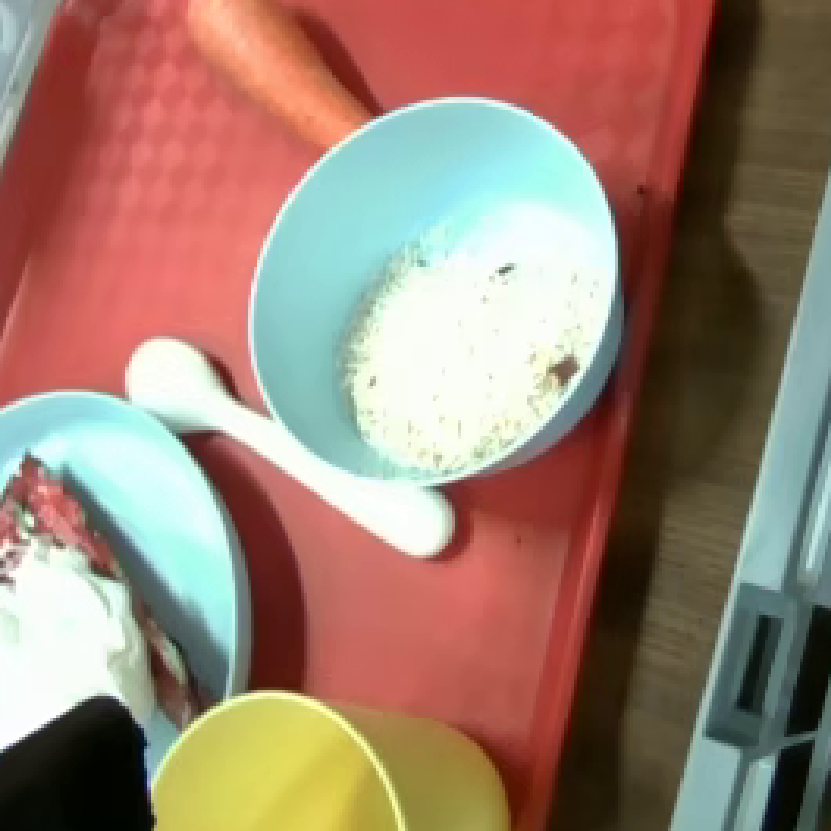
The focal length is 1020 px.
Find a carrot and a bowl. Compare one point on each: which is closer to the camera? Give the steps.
Carrot: pixel (252, 39), depth ≈ 37.0 cm
Bowl: pixel (459, 174), depth ≈ 33.1 cm
Depths: 33.1 < 37.0
Closer: bowl
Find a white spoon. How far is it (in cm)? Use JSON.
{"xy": [396, 509], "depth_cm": 32.0}
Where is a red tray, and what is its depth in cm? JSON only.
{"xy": [528, 1], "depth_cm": 36.6}
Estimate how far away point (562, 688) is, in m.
0.28
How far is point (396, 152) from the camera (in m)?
0.32
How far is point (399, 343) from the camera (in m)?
0.33
